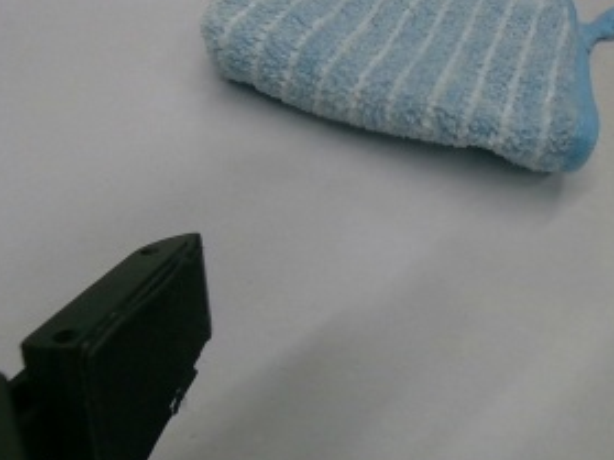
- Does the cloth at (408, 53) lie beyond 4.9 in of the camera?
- yes
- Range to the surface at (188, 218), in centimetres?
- 16.9 cm
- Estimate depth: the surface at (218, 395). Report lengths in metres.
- 0.136 m
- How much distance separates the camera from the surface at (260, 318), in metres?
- 0.149 m
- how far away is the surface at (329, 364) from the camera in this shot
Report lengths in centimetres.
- 14.0 cm
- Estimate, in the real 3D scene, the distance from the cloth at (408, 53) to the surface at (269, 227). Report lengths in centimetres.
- 9.1 cm
